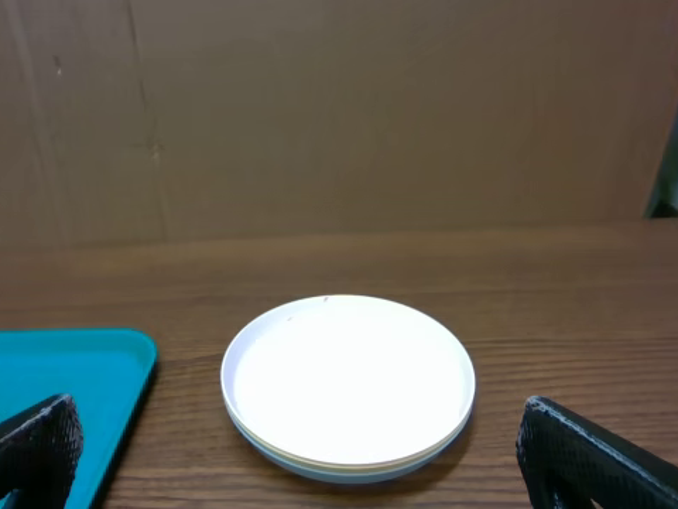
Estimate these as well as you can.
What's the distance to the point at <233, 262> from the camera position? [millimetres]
561
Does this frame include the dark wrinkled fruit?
No.
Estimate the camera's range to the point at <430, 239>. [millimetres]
612
